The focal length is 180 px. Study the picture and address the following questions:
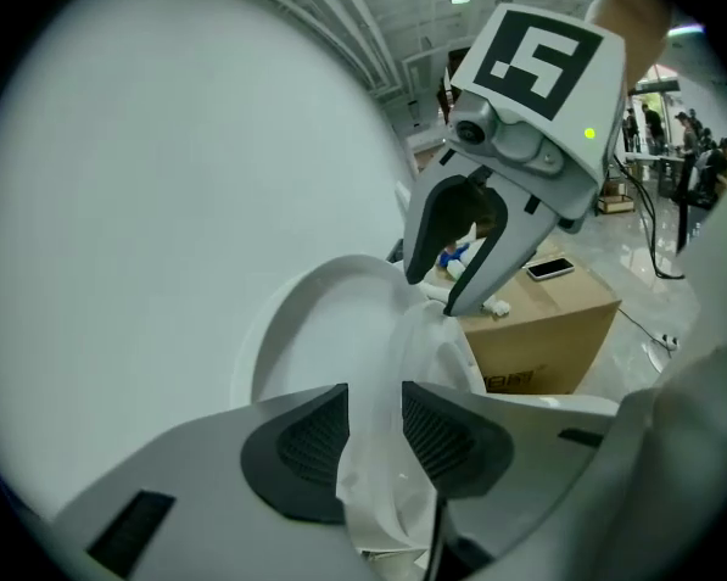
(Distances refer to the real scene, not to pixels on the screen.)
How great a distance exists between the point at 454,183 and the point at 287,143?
1.939 feet

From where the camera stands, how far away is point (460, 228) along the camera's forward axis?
0.150 m

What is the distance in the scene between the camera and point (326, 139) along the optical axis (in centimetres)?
66.5

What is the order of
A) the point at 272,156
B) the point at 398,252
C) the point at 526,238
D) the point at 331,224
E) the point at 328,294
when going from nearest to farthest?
the point at 526,238
the point at 328,294
the point at 272,156
the point at 331,224
the point at 398,252

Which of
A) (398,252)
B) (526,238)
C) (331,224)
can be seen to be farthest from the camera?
(398,252)

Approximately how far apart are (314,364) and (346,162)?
2.988 feet

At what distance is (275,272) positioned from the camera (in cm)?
36.4

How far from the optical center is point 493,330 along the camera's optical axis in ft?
1.260

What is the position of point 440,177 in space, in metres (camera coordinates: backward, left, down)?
(-0.119, -0.057, -0.086)

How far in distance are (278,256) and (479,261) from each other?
379 millimetres

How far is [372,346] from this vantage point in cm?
23.7

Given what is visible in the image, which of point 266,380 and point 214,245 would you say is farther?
point 214,245

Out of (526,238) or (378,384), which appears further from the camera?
(378,384)

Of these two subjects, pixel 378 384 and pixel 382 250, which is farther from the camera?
pixel 382 250

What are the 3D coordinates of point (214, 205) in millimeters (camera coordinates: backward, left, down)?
(-264, 267, -153)

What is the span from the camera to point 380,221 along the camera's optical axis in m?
0.980

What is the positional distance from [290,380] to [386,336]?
157 millimetres

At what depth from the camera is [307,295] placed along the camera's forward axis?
17.4 centimetres

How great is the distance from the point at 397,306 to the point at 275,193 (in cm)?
38.8

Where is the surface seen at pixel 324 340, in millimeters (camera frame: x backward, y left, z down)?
(-184, 40, 51)

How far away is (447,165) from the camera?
113mm

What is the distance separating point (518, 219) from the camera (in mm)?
85

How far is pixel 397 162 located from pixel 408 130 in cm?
229.6
